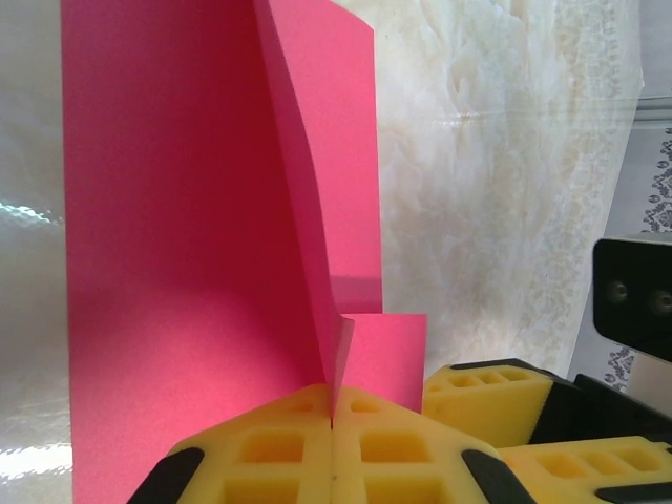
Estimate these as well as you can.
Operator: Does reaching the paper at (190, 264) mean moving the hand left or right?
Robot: Left.
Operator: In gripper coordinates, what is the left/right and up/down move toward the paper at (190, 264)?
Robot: Left by 1.5in, then up by 0.9in.
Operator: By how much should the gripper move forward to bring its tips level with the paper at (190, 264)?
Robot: 1.0in.
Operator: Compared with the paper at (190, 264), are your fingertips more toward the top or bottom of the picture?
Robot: Bottom.
